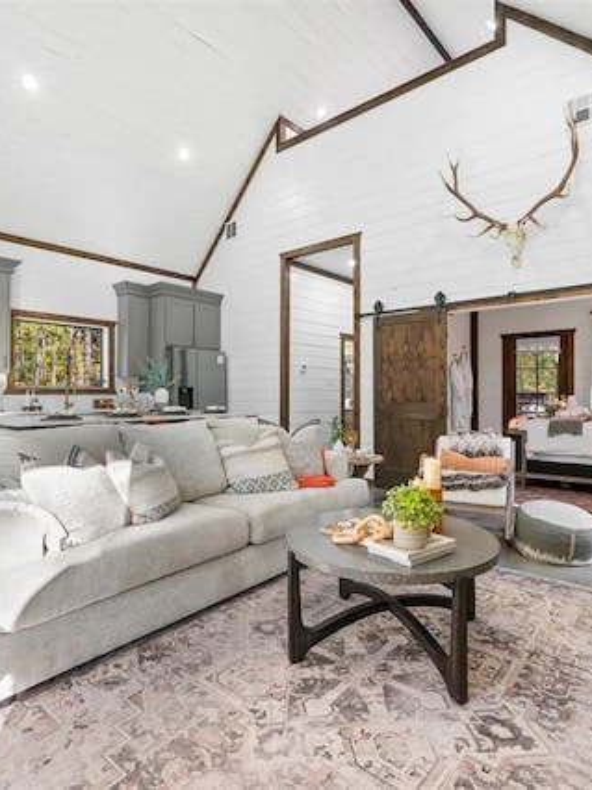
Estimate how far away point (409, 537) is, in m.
2.076
